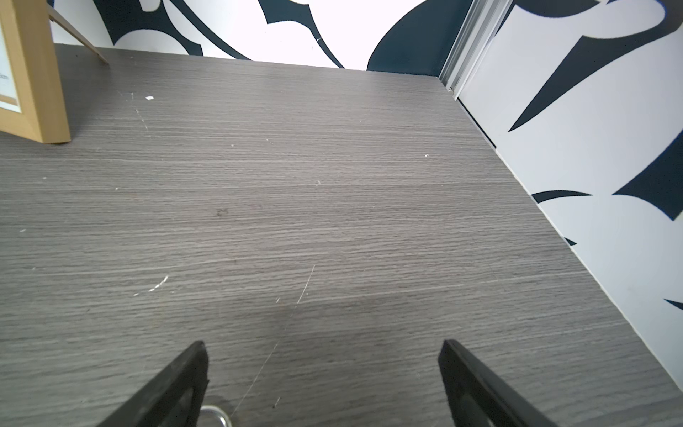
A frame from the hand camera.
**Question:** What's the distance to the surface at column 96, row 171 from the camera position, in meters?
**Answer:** The camera is 0.195 meters from the surface at column 96, row 171.

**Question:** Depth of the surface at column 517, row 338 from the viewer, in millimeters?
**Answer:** I'd say 163 millimeters.

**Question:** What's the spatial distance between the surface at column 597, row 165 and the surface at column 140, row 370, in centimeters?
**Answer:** It comes to 42.1 centimeters.

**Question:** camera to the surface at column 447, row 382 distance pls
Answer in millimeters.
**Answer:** About 90 millimeters.

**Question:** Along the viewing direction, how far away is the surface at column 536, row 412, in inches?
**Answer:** About 2.4 inches from the camera.

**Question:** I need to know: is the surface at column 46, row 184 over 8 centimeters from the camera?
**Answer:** Yes

